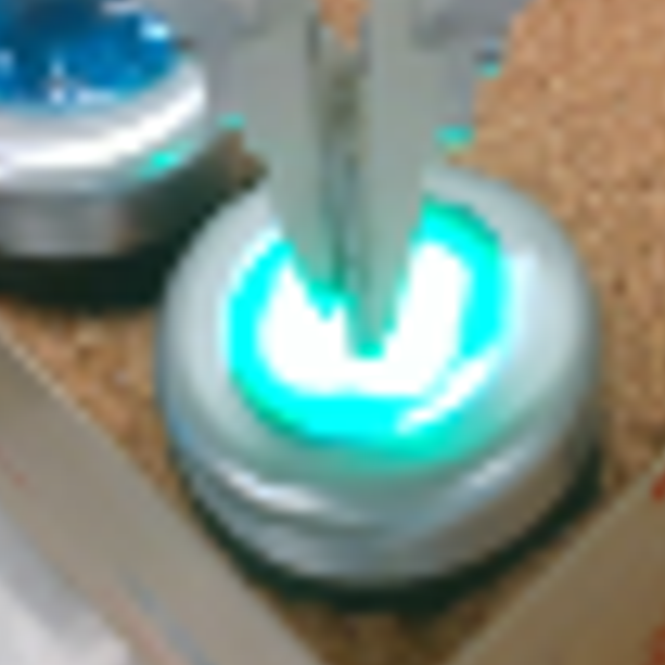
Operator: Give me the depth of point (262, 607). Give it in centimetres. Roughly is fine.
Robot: Somewhere near 21 centimetres.
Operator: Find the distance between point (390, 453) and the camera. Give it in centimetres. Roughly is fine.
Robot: 19 centimetres from the camera.
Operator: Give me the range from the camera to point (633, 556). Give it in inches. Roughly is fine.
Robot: Close to 10 inches.
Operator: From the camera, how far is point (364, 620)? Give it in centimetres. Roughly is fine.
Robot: Its depth is about 21 centimetres.
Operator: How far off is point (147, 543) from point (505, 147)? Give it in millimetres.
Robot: It's about 119 millimetres.
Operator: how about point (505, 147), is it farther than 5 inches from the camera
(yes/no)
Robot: Yes
